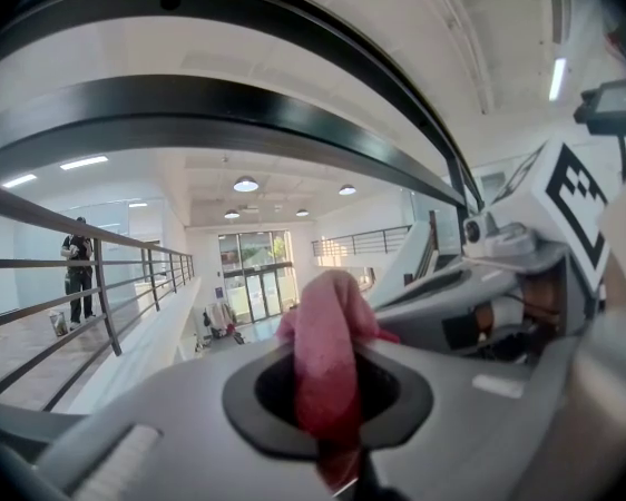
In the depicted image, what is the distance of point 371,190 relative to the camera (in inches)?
217.39

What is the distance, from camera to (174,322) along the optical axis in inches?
65.88

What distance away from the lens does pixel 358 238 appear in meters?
6.025

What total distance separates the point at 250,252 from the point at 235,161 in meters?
4.066

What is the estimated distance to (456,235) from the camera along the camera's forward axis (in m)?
3.877

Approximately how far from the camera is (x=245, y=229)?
22.516 feet

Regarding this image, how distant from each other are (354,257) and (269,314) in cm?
467.9

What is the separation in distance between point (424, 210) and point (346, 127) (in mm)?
5687

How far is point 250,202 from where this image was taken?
245.87 inches

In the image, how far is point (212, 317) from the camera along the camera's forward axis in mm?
5713

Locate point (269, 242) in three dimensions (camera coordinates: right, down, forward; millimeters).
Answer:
(-2022, -386, 7580)

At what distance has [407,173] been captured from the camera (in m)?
0.171

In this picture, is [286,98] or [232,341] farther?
[232,341]

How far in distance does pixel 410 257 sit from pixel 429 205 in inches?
100.96

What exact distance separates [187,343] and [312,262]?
18.874ft

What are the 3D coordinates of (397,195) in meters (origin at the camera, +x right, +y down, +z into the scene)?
(2.745, -1.815, 4.985)

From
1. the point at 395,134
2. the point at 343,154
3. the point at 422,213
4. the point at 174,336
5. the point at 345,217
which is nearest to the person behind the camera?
the point at 343,154

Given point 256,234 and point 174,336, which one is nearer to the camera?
point 174,336

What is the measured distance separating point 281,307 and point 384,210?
6046 mm

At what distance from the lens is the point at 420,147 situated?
11.601ft

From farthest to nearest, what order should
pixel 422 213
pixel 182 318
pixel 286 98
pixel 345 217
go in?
1. pixel 345 217
2. pixel 422 213
3. pixel 182 318
4. pixel 286 98

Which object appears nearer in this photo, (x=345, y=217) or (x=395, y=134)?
(x=395, y=134)

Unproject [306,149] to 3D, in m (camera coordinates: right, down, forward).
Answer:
(-0.005, -0.073, 0.111)
